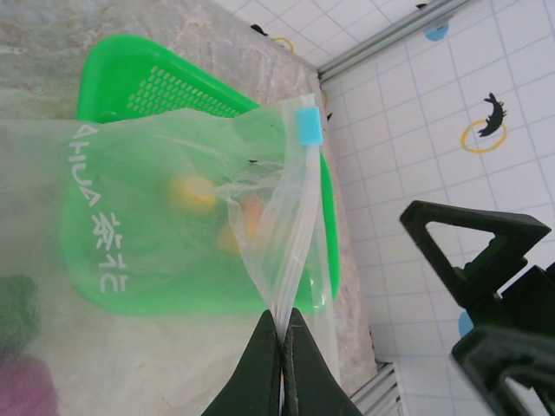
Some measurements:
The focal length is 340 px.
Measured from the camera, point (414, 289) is 74.7cm away.
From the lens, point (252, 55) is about 64.4cm away.
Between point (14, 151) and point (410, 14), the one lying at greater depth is point (410, 14).
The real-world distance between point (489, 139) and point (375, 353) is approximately 53.0cm.
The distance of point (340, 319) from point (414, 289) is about 20.6cm.
